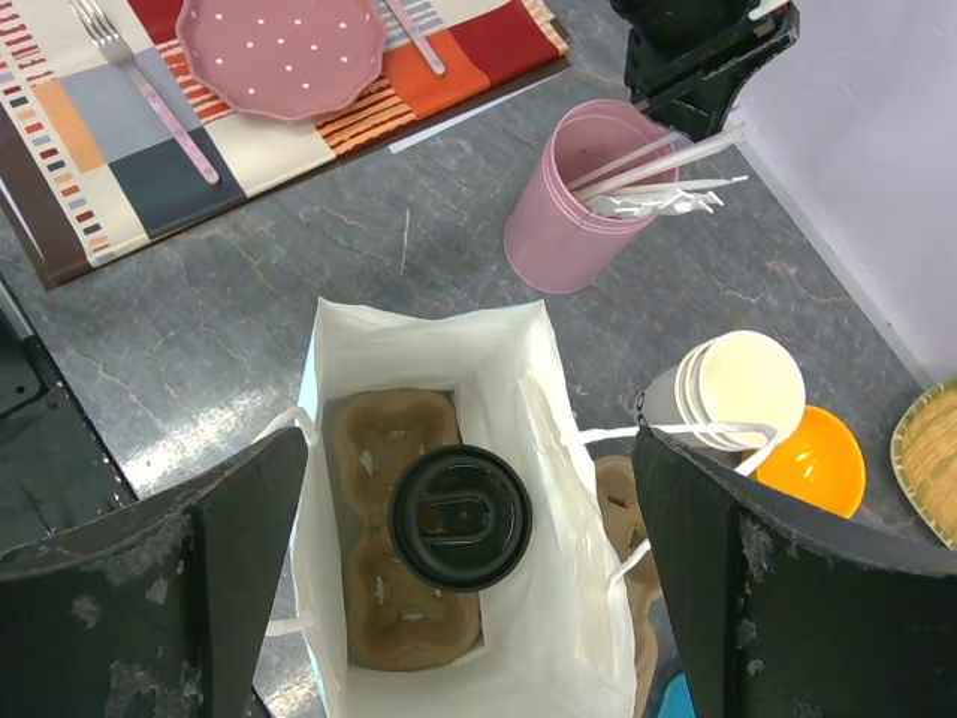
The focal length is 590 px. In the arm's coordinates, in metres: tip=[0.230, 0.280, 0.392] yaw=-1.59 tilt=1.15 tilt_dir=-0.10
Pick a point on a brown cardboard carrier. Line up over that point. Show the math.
Brown cardboard carrier: at (374, 450)
Going straight down, the gripper lands at: (409, 490)
Gap right in the image ≈ -0.020 m
Gap up in the image ≈ 0.042 m
Image right, in the arm's axes = (cos(yaw), sin(yaw)) = (cos(-1.59), sin(-1.59)) = (-0.019, -1.000)
Image up, in the arm's axes = (-sin(yaw), cos(yaw)) = (1.000, -0.019)
Move = gap right × image right + gap up × image up = -0.020 × (-0.019, -1.000) + 0.042 × (1.000, -0.019) = (0.042, 0.019) m
Goal = tip + move = (0.230, 0.280) + (0.042, 0.019) = (0.272, 0.299) m
Length of the move = √(0.042² + 0.019²) = 0.046 m
Lined up already (within 0.02 m)? 0.046 ≥ 0.02, so no
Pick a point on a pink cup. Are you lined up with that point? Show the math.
Pink cup: at (561, 225)
Going straight down, the gripper lands at: (409, 490)
Gap right in the image ≈ 0.116 m
Gap up in the image ≈ 0.206 m
Image right, in the arm's axes = (cos(yaw), sin(yaw)) = (cos(-1.59), sin(-1.59)) = (-0.019, -1.000)
Image up, in the arm's axes = (-sin(yaw), cos(yaw)) = (1.000, -0.019)
Move = gap right × image right + gap up × image up = 0.116 × (-0.019, -1.000) + 0.206 × (1.000, -0.019) = (0.204, -0.120) m
Goal = tip + move = (0.230, 0.280) + (0.204, -0.120) = (0.434, 0.160) m
Length of the move = √(0.204² + (-0.120)²) = 0.237 m
Lined up (within 0.02 m)? 0.237 ≥ 0.02, so no
